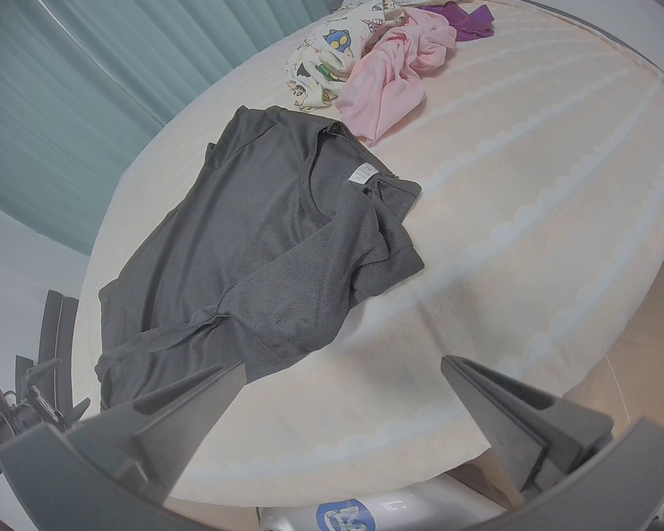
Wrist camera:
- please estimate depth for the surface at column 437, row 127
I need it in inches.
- 7.5 in or so.
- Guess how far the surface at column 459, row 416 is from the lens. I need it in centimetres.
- Roughly 10.7 cm from the viewpoint.
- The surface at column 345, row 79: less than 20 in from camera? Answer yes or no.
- yes
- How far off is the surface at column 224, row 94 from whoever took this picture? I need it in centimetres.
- 56.0 cm or so.
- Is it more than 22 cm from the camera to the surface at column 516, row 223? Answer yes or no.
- no
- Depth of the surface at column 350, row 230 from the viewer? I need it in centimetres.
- Maybe 13.0 cm.
